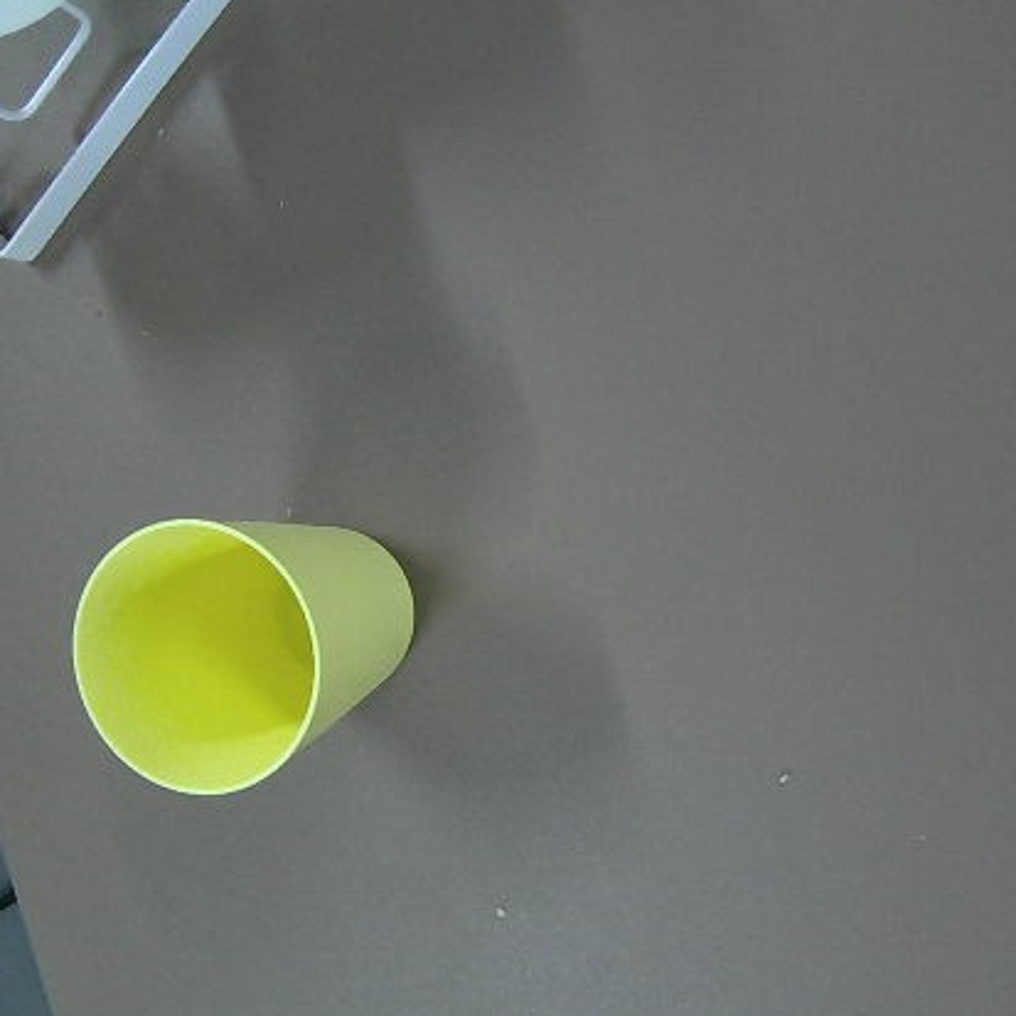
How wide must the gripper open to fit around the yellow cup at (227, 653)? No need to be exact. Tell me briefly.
Approximately 96 mm.

